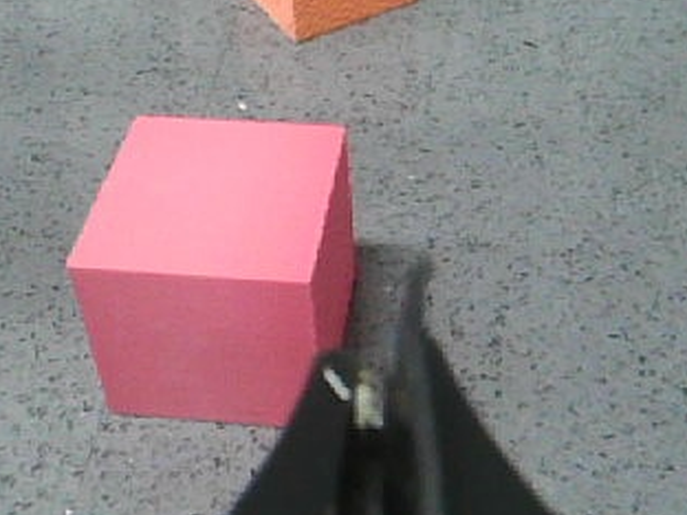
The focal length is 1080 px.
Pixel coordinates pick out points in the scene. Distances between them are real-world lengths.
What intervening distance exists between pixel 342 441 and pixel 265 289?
0.569ft

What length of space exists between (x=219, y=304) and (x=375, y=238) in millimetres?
95

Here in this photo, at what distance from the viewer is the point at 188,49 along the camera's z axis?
439 mm

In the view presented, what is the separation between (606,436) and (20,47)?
0.285m

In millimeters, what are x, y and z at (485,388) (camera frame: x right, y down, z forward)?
(40, 37, 312)

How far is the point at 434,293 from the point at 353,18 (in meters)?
0.155

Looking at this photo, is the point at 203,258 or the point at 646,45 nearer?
the point at 203,258

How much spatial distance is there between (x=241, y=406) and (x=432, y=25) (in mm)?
206

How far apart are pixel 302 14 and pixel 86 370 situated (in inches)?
6.98

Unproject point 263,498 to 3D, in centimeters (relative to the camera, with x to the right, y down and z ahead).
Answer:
(-0.6, 1.8, 8.7)

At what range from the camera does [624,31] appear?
43.3 centimetres

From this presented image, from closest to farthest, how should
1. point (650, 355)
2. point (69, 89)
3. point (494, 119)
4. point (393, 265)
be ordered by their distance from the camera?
point (650, 355)
point (393, 265)
point (494, 119)
point (69, 89)

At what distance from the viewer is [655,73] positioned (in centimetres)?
41.1

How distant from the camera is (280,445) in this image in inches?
3.71

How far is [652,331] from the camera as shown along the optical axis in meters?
0.324

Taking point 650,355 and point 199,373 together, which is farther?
point 650,355

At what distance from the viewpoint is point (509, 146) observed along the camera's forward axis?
1.264 ft

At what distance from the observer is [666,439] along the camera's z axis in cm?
29.8

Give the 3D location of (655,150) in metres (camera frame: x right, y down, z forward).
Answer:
(0.110, -0.038, 0.379)

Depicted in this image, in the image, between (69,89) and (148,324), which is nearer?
(148,324)

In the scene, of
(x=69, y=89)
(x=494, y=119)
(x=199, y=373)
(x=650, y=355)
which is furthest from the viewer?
(x=69, y=89)

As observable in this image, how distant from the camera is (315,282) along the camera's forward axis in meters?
0.272

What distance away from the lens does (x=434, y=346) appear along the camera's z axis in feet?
0.377
